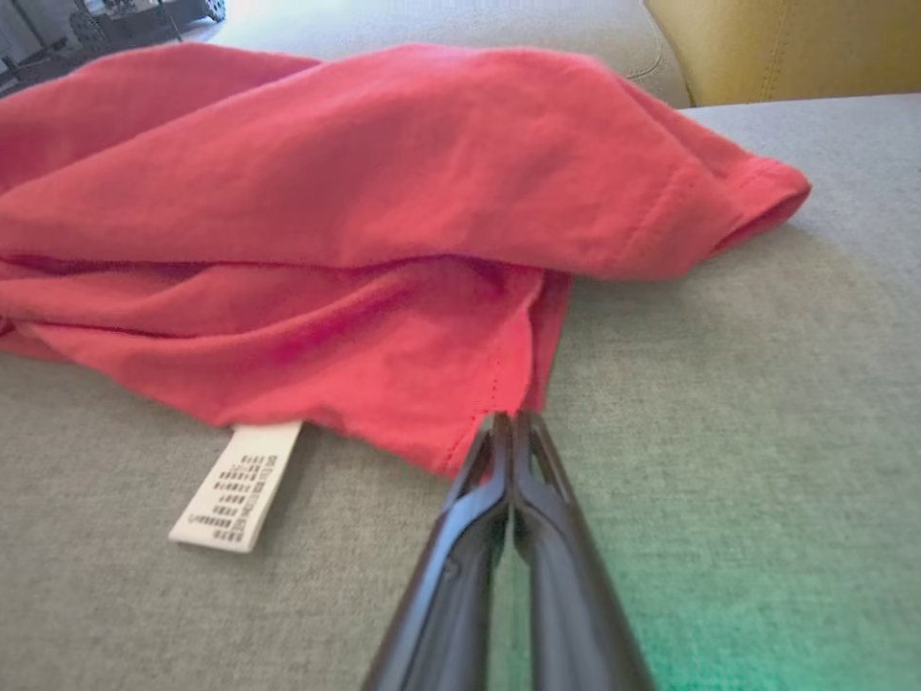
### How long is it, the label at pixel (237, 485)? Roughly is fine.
3 cm

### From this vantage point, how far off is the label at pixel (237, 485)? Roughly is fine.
13 cm

